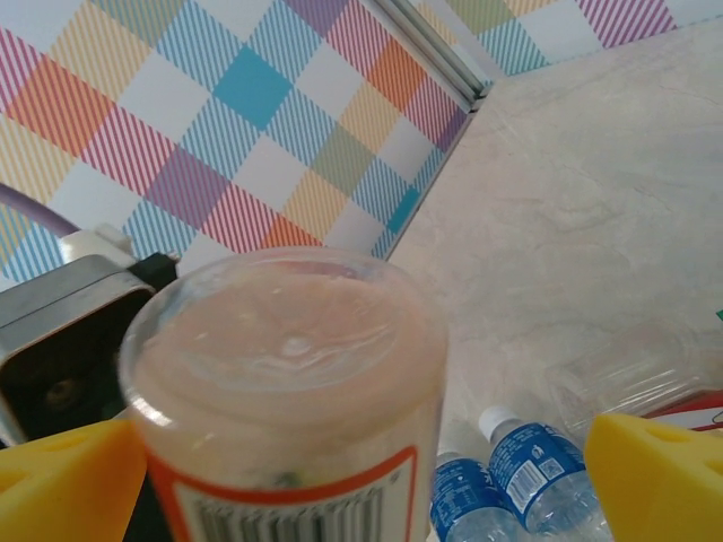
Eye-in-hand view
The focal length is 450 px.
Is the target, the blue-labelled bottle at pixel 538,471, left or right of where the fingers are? From what I can see, right.
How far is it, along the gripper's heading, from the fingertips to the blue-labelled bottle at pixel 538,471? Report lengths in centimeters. 13.4 cm forward.
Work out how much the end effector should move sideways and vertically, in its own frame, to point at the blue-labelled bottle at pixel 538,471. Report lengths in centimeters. It's 11.7 cm right and 17.2 cm down in the gripper's frame.
